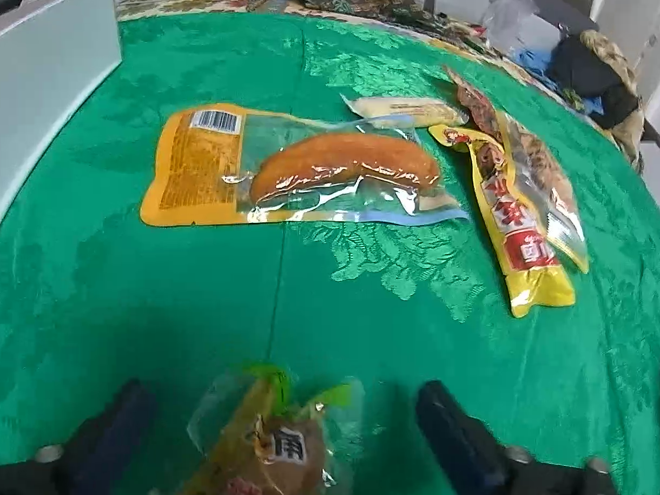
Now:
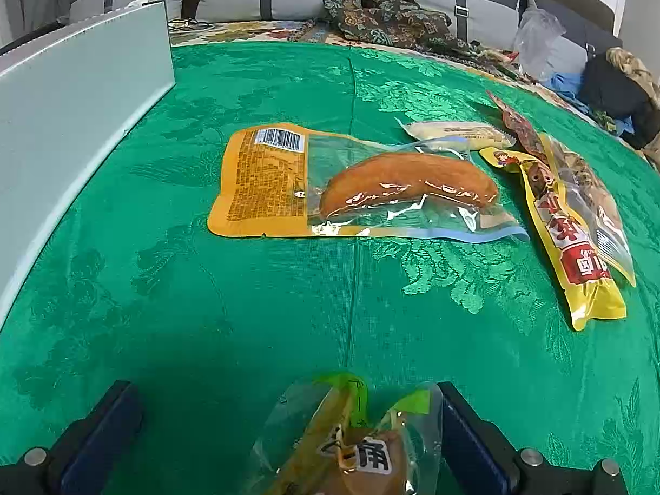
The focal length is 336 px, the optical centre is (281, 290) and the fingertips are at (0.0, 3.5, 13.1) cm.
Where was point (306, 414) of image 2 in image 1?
[232, 403]
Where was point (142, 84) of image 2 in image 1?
[88, 64]
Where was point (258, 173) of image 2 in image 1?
[191, 159]
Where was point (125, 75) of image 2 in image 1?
[69, 58]
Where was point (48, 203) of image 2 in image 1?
out of view
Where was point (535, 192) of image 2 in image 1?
[483, 173]
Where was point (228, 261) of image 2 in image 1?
[158, 251]
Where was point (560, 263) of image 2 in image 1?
[503, 248]
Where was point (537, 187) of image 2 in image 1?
[486, 168]
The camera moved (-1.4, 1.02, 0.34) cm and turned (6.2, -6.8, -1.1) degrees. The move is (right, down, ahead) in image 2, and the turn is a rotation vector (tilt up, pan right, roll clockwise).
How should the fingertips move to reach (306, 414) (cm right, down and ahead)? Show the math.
In image 1: (232, 403)
Lens distortion: too large to triangulate
Depth by eye ≈ 10.8 cm
Right of the camera ≈ 0.8 cm
Down from the camera ≈ 4.2 cm
From the fingertips = (right, down, depth) − fingertips = (0.8, 4.2, 10.8) − (0.0, 3.5, 13.1) = (0.8, 0.7, -2.3) cm
Between the fingers? yes
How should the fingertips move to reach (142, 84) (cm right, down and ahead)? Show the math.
In image 1: (88, 64)
Lens distortion: too large to triangulate
Depth by eye ≈ 22.9 cm
Right of the camera ≈ -12.0 cm
Down from the camera ≈ -17.6 cm
From the fingertips = (right, down, depth) − fingertips = (-12.0, -17.6, 22.9) − (0.0, 3.5, 13.1) = (-12.0, -21.1, 9.8) cm
Between the fingers? no
